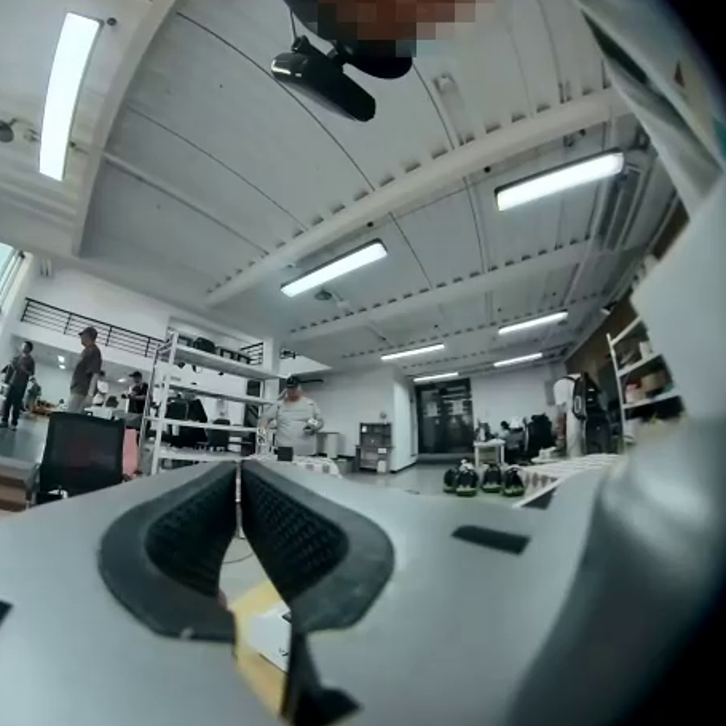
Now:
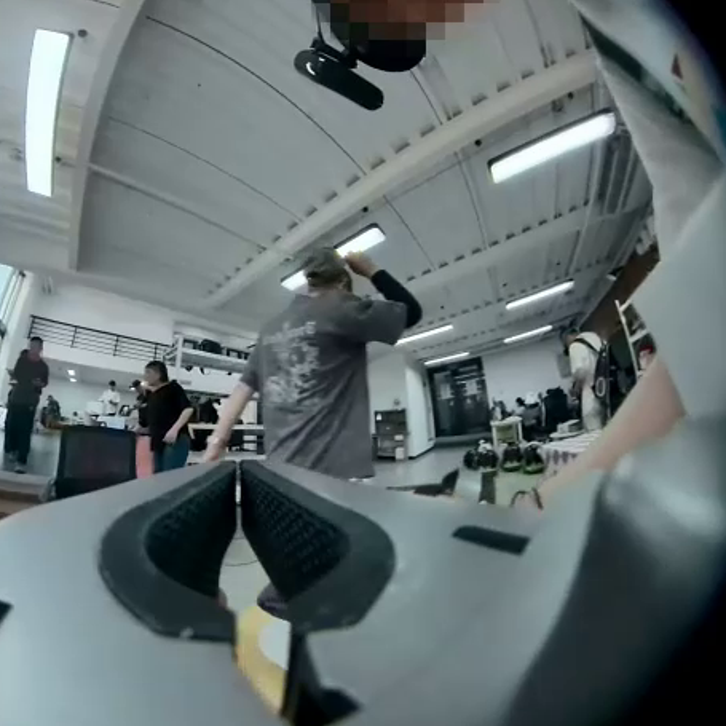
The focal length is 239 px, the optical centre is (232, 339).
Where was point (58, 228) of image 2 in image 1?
[64, 213]
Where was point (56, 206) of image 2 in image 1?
[65, 191]
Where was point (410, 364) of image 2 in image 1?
[399, 380]
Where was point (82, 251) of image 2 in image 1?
[86, 238]
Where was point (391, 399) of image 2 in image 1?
[378, 413]
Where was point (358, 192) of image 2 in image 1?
[365, 207]
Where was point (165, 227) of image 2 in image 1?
[171, 222]
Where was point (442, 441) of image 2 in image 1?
[425, 457]
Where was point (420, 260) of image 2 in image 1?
[419, 279]
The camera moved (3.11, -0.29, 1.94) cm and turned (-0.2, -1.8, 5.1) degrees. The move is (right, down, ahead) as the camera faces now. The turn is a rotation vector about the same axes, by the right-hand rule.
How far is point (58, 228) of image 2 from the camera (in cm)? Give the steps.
In image 1: (64, 213)
Lens distortion: too large to triangulate
Depth ≈ 214.0 cm
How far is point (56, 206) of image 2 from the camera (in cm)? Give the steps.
In image 1: (65, 191)
Lens distortion: too large to triangulate
Depth ≈ 185.8 cm
